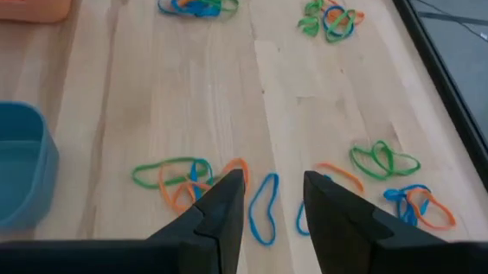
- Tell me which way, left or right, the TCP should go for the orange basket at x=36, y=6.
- Left.
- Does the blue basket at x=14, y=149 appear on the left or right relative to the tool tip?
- Left.
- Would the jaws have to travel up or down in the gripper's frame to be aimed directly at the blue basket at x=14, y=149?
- Down.
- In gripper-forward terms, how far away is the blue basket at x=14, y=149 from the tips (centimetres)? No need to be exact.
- 15 cm.
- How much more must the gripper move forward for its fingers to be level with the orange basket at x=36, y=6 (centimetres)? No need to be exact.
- 25 cm.
